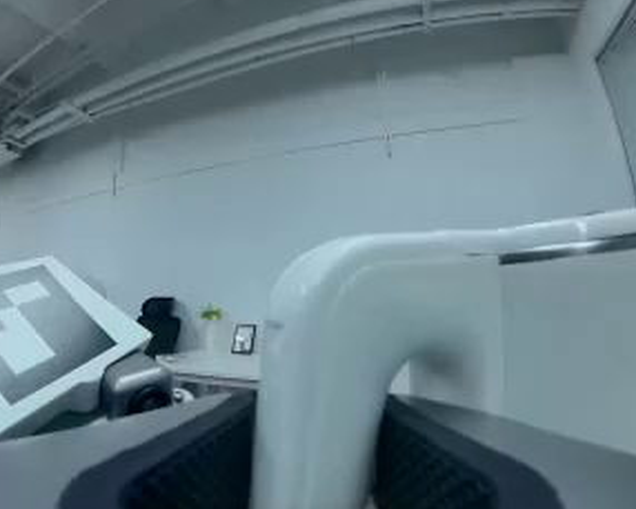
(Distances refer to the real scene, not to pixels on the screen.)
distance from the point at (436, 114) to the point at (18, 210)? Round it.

I'd say 456 cm.

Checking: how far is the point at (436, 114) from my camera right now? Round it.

Close to 196 cm.

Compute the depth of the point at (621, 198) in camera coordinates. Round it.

The camera is 154 cm from the point at (621, 198).

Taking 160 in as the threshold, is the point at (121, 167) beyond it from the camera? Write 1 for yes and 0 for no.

0

